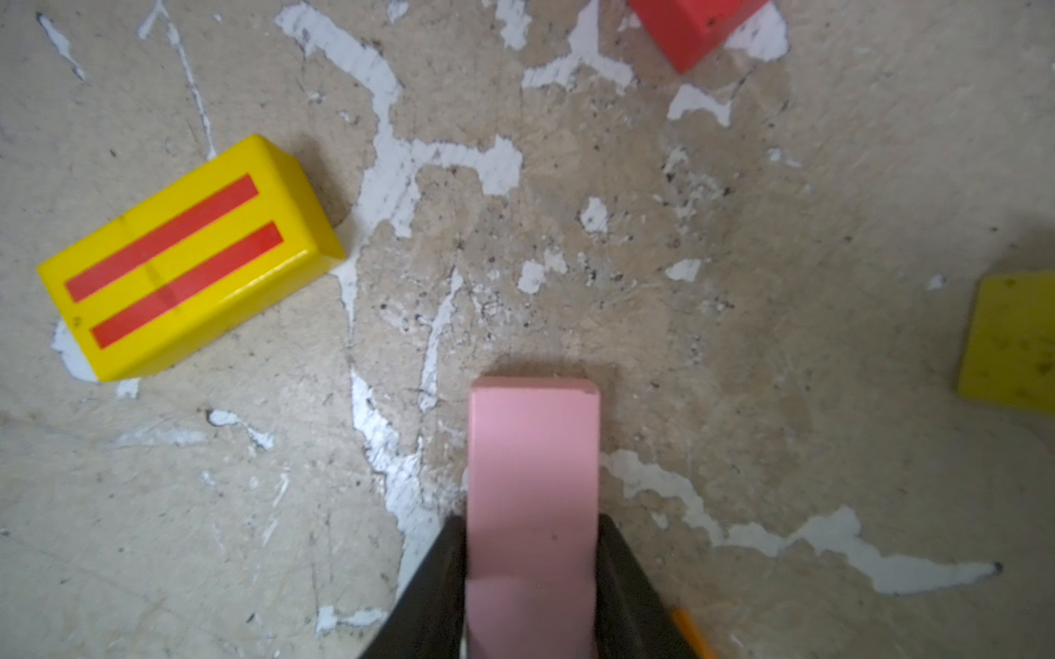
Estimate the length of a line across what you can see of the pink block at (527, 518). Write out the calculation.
Physical span ≈ 3.0 cm
Edges: (467, 517), (597, 520)
Span in pixels = √((597 − 467)² + (520 − 517)²) = 130 px
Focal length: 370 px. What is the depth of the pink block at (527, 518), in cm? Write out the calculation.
Depth = focal length × physical span / span in pixels = 370 × 3.0 / 130 = 8.5 cm
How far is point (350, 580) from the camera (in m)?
0.099
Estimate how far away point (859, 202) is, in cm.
9.5
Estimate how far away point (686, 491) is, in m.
0.098
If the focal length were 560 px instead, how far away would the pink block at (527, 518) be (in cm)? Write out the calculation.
Depth = focal length × physical span / span in pixels = 560 × 3.0 / 130 = 12.9 cm
